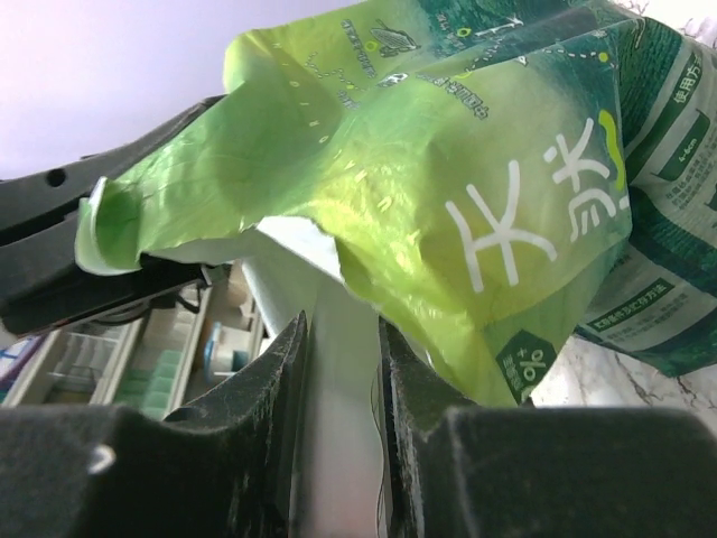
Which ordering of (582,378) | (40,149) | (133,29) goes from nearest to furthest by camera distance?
(582,378), (133,29), (40,149)

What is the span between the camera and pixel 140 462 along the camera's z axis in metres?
0.040

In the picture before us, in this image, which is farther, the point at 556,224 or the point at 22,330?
the point at 22,330

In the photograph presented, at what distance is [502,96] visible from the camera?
11.9cm

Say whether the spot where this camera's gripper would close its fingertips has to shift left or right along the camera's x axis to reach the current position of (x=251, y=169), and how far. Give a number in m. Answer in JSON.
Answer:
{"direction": "left", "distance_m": 0.028}

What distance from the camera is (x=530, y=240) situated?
0.380 ft

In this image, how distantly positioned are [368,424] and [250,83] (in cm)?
11.2

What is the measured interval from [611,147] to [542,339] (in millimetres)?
61

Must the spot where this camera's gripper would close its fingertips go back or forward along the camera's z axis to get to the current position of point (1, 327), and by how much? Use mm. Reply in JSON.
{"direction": "forward", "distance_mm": 26}

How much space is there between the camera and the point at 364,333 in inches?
5.25

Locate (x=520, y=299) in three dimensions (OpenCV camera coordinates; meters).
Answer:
(0.042, 0.007, 0.115)

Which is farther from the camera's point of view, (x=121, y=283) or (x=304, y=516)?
(x=121, y=283)

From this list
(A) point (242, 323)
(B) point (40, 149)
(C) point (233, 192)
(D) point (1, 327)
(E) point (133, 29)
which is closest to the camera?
(C) point (233, 192)

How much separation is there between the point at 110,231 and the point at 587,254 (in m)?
0.143

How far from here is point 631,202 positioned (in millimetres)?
149

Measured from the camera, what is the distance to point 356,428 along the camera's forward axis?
0.115 meters

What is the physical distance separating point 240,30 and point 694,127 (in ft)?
1.875

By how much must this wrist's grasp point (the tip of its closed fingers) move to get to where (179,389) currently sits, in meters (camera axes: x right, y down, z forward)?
(-0.864, 0.546, 1.945)

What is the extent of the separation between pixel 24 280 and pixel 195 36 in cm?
50.8

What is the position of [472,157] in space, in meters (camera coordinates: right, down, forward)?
(0.028, -0.028, 0.110)

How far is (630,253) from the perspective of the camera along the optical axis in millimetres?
157

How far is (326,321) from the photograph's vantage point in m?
0.137

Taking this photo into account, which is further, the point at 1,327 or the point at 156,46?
the point at 156,46

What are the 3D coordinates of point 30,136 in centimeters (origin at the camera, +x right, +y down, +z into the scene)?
(-49.9, -20.4, 65.5)

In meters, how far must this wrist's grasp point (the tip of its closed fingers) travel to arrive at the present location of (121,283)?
0.116

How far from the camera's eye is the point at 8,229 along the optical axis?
0.556 feet

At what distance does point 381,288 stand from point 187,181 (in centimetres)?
7.2
